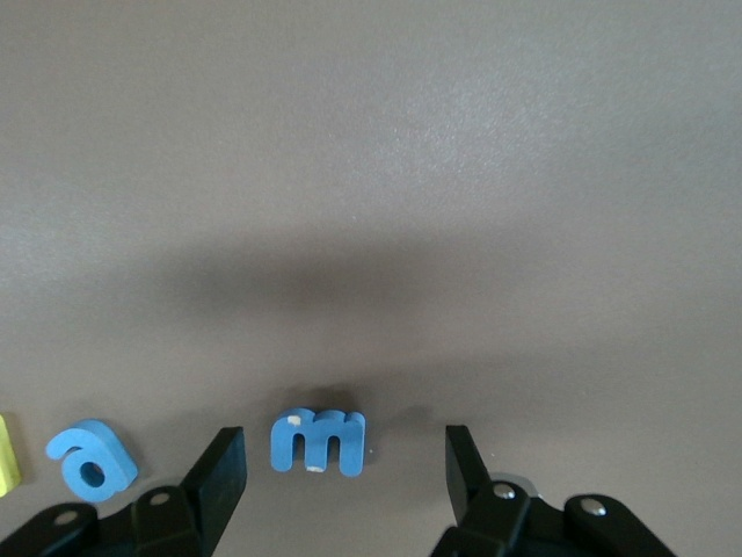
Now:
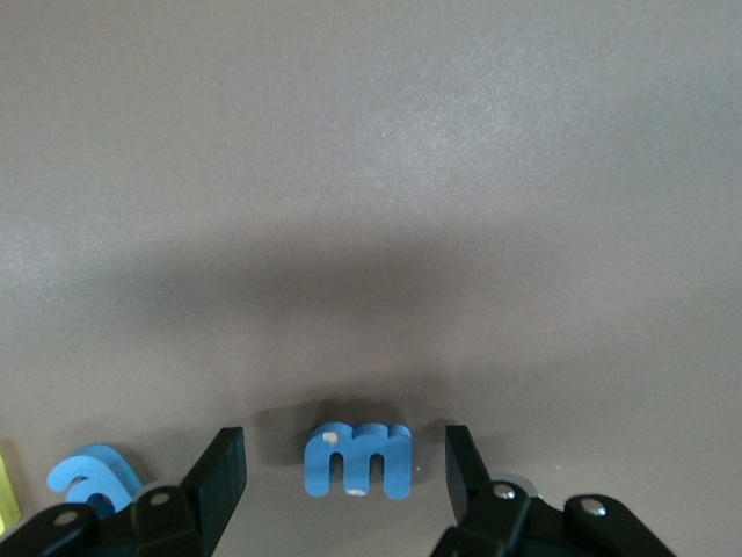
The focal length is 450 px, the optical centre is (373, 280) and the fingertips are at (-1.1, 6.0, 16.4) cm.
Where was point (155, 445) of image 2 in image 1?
[143, 421]
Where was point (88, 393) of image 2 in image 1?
[85, 374]
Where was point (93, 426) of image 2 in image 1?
[88, 403]
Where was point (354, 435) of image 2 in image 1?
[314, 419]
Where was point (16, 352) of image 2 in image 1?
[23, 336]
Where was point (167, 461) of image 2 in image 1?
[153, 436]
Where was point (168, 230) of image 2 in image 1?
[161, 235]
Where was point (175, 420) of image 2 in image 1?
[161, 401]
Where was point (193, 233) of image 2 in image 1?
[182, 238]
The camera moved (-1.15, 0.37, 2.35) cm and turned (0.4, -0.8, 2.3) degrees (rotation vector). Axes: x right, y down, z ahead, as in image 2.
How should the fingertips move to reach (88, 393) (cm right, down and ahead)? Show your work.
Match in image 1: (85, 374)
Lens distortion: small
Without the rotation = (85, 374) rotated by (-0.4, 0.8, -2.3) degrees = (97, 388)
Disparity in x = 97 − 88 = 9 px, too small to triangulate
Depth ≈ 15.6 cm
Right of the camera = (x − centre x) × depth / focal length = (88 − 373) × 15.6 / 450 = -9.9 cm
Down from the camera = (y − centre y) × depth / focal length = (393 − 280) × 15.6 / 450 = 3.9 cm
Offset = (right, down, depth) − fingertips = (-9.9, 3.9, 15.6) − (-1.1, 6.0, 16.4) = (-8.8, -2.1, -0.8) cm
Between the fingers? no
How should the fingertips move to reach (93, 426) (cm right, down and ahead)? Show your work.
Match in image 1: (88, 403)
Lens distortion: small
Without the rotation = (88, 403) rotated by (-0.4, 0.8, -2.3) degrees = (101, 416)
Disparity in y = 416 − 426 = -10 px
Pixels from centre = 416 − 280 = 136 px
Depth = (focal length × move down − pixels from centre × move ahead) / disparity = (450 × 0.37 − 136 × 2.35) / (-10) = (166.5 − 319.6) / (-10) = -153.1 / (-10) = 15.3 cm
Right of the camera ≈ -9.6 cm
Down from the camera ≈ 5.1 cm
Offset = (right, down, depth) − fingertips = (-9.6, 5.1, 15.3) − (-1.1, 6.0, 16.4) = (-8.5, -0.9, -1.1) cm
Between the fingers? no
